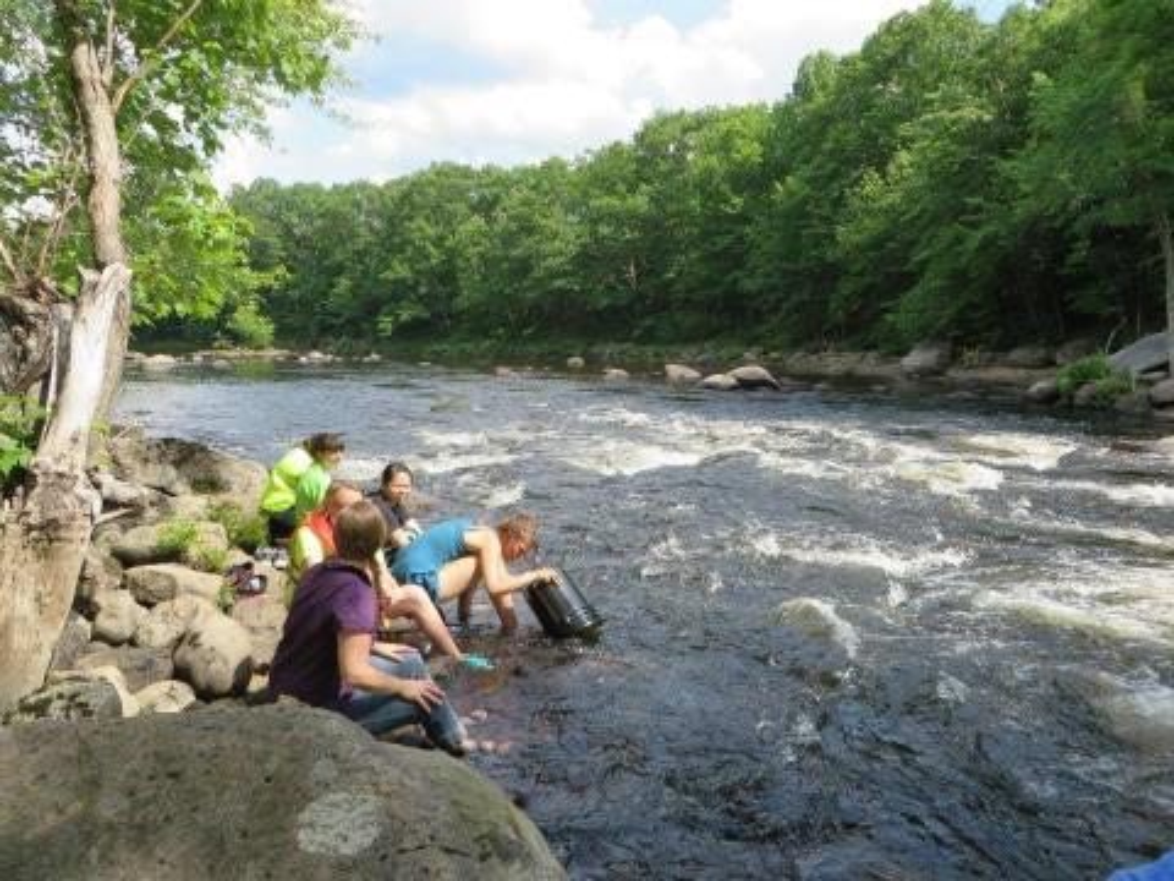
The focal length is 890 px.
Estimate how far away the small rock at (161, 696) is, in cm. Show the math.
Edge pixels: (134, 698), (195, 695)
Real size ≈ 38.8 cm
Apparent size = sqrt((195 - 134)^2 + (698 - 695)^2) = 61 px
Depth = focal length * real size / apparent size = 890 * 38.8 / 61 = 566.1 cm
